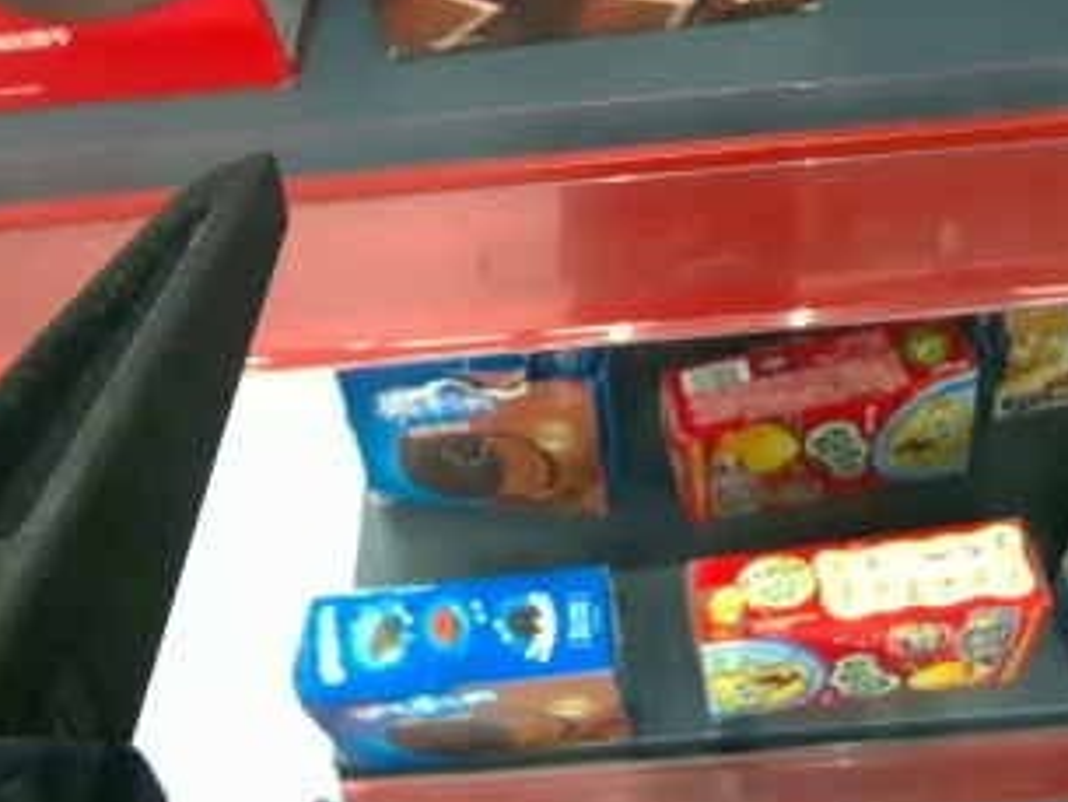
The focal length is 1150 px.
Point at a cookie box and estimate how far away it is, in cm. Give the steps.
Location: (852, 621)
Edge pixels: (698, 643), (1048, 596)
Span in pixels = sqrt((1048 - 698)**2 + (643 - 596)**2) = 353 px
Actual span ~ 14.6 cm
Depth = focal length * actual span / span in pixels = 1150 * 14.6 / 353 = 47.6 cm
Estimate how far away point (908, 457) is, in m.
0.568
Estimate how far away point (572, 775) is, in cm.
50.5
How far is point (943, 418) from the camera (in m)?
0.551
